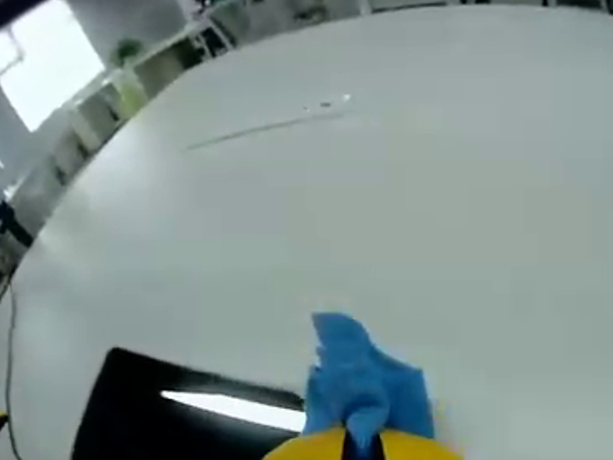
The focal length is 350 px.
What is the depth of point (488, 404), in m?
0.181
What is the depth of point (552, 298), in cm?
20.5
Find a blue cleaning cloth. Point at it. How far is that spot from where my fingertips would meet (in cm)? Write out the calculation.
Where the fingertips would meet: at (373, 416), depth ≈ 12.8 cm
Blue cleaning cloth: at (362, 389), depth ≈ 11.2 cm
Forward = object depth - fingertip depth = 11.2 - 12.8 = -1.6 cm
Right of the fingertips ≈ -0.5 cm
Down from the fingertips ≈ -1.7 cm
Total distance = √(forward² + right² + down²) = √((-1.6)² + (-0.5)² + (-1.7)²) = 2.4 cm
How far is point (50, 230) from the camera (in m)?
0.562
